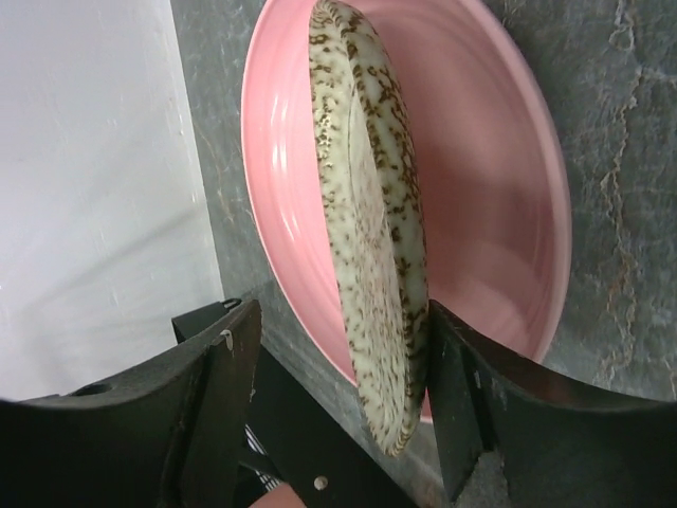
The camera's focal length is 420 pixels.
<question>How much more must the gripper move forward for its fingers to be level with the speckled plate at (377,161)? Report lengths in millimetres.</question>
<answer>12 millimetres</answer>
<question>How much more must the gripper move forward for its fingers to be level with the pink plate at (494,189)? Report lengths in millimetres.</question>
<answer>33 millimetres</answer>
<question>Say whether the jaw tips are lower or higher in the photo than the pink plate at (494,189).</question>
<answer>lower</answer>
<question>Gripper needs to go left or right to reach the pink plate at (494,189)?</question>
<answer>right</answer>
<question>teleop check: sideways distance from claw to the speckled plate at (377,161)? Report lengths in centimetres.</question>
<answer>right: 1.1 centimetres</answer>
